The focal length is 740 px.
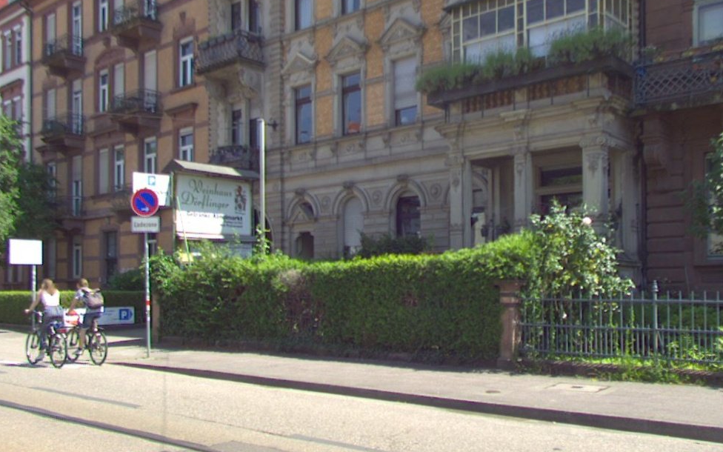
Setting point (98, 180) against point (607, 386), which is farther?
point (98, 180)

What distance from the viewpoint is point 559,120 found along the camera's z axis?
1628 cm

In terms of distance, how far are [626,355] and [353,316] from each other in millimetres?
5435

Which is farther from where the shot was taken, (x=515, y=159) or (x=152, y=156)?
(x=152, y=156)

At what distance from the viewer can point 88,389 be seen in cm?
1057

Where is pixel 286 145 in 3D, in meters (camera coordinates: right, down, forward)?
(-2.50, -2.59, 24.95)

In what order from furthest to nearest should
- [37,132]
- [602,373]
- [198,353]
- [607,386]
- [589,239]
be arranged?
[37,132], [198,353], [589,239], [602,373], [607,386]

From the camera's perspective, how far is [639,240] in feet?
55.2

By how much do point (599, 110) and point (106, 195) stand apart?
2375 cm

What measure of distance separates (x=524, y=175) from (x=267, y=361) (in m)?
7.22

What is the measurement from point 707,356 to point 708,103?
7.41m

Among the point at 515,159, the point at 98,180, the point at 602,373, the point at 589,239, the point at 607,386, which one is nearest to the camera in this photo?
the point at 607,386

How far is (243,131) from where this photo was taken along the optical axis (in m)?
26.6

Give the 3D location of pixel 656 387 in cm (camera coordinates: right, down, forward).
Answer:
(393, 209, 963)

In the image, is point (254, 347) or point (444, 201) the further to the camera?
point (444, 201)

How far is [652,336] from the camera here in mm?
12226

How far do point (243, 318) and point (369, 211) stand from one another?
6.80 m

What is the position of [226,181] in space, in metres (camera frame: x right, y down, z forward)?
(-3.76, -1.18, 20.81)

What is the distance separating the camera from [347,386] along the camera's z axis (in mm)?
10984

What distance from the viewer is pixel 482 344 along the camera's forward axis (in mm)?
12485

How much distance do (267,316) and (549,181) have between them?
7703 mm

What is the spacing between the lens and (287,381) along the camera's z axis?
1188cm

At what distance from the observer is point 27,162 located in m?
32.8
